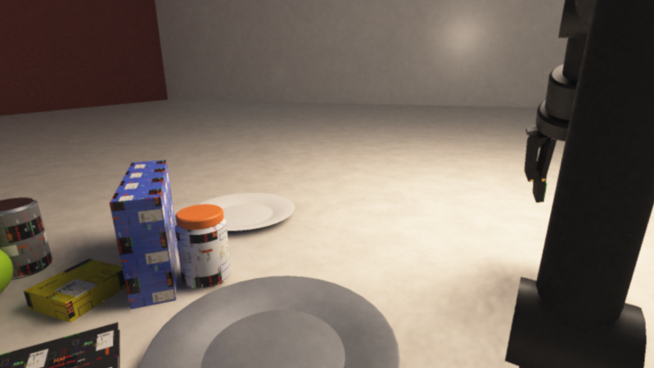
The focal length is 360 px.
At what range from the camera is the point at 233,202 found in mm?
843

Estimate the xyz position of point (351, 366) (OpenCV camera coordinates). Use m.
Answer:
(0.025, 0.191, 0.370)

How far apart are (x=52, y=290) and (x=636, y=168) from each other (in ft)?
1.953

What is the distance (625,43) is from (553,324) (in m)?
0.142

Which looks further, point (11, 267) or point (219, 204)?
point (219, 204)

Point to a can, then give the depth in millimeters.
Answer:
(16,233), 520 millimeters

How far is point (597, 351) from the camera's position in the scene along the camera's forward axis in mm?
184

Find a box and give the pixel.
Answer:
[75, 289]

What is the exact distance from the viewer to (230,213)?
0.783 metres

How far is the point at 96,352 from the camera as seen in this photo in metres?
0.379

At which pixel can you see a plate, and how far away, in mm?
(252, 209), 808 mm

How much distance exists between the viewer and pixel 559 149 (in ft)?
4.854

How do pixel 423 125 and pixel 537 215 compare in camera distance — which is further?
pixel 423 125

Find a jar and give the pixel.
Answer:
(202,246)

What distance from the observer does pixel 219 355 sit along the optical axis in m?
0.387

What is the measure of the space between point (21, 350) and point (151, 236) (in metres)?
0.173

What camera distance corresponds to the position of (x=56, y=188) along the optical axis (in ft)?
3.177

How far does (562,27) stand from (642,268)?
1.440 feet

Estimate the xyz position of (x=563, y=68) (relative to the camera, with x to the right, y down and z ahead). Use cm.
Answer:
(27.5, -13.5, 42.6)

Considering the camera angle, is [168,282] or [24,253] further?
[24,253]

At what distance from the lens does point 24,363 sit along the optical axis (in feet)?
1.189
